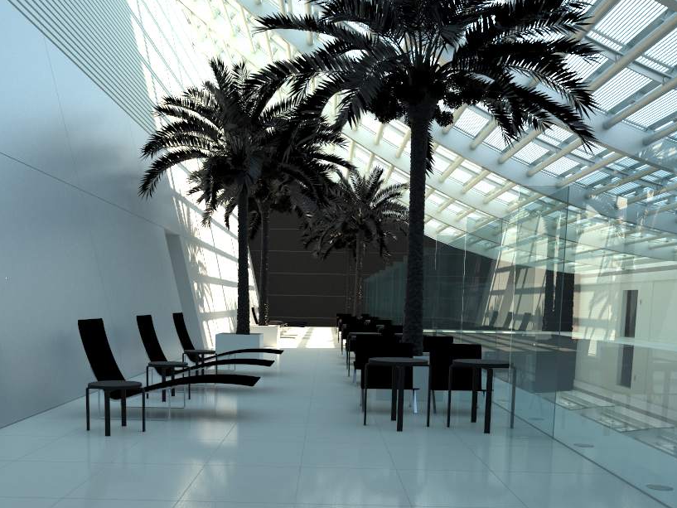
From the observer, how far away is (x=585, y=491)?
540 centimetres

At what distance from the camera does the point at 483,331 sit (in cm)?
1054

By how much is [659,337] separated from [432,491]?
2.03m

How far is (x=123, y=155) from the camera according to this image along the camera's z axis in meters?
16.3

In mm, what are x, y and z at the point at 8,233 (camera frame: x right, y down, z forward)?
(-4079, -253, 9041)

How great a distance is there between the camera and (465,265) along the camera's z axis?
1059cm

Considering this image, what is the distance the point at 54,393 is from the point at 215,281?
54.8 feet

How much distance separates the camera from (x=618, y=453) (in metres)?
5.92

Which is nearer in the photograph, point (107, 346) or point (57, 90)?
point (107, 346)

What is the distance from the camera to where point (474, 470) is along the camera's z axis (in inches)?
237

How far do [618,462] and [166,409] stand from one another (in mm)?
5510

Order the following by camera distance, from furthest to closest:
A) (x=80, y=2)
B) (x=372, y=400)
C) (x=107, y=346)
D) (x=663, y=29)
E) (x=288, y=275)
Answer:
(x=288, y=275) > (x=80, y=2) > (x=663, y=29) > (x=372, y=400) > (x=107, y=346)

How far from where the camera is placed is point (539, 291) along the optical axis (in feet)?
25.4

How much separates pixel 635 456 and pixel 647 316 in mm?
1100

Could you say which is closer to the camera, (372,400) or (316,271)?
(372,400)

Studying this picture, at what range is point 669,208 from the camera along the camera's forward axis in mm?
5485

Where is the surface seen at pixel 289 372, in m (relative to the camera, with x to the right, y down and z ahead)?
(-0.97, 2.34, 14.25)

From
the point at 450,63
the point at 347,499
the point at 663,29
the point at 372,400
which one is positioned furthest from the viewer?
the point at 663,29

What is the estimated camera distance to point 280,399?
1020cm

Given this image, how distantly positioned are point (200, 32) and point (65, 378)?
28.6m

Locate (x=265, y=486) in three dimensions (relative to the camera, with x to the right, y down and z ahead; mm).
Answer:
(-556, 1754, 5299)

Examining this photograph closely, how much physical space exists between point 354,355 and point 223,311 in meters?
7.92

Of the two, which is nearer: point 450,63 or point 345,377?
point 450,63
